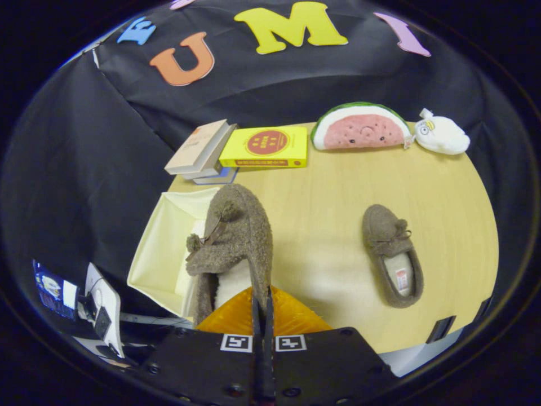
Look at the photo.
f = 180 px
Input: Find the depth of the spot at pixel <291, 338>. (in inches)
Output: 2.3 inches
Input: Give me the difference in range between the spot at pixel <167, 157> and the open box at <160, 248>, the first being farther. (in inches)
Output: 22.7 inches
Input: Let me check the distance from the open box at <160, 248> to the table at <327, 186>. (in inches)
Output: 18.2 inches
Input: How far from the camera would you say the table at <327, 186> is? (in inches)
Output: 18.0 inches
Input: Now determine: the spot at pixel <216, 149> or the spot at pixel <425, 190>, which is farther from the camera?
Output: the spot at pixel <216, 149>
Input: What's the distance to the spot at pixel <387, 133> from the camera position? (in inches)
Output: 15.5 inches
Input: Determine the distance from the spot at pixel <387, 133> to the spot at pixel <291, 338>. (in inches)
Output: 21.6 inches
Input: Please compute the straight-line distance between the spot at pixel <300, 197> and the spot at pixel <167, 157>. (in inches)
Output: 36.0 inches
